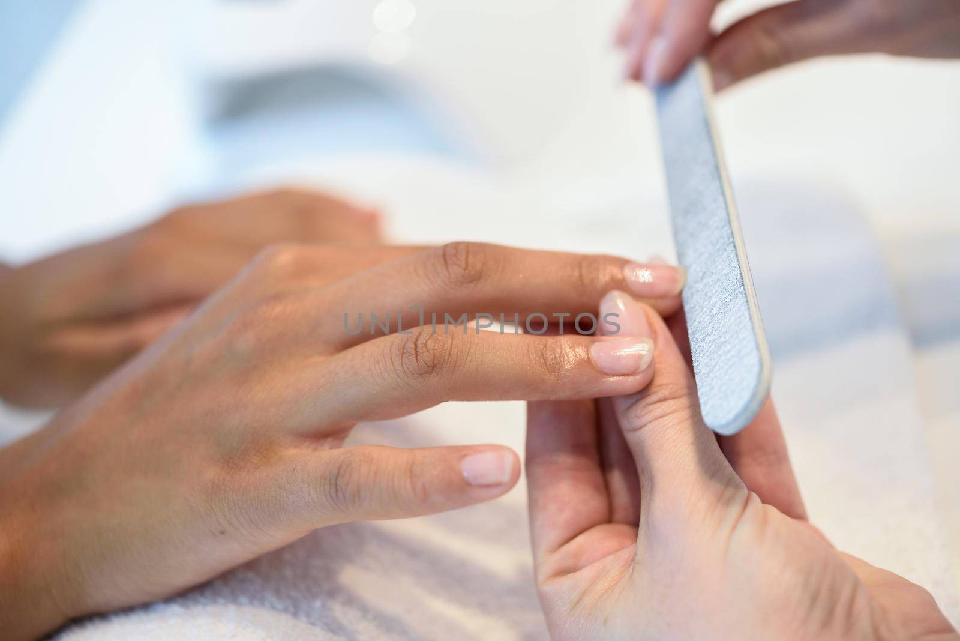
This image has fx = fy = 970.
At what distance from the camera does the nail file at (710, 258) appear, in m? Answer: about 0.316 m
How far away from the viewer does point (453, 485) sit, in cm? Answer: about 30.5 cm
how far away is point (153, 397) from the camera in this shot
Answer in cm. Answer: about 36.7 cm
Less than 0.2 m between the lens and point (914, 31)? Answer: no
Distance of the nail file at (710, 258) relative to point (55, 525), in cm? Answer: about 25.0 cm
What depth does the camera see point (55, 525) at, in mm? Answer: about 352 mm
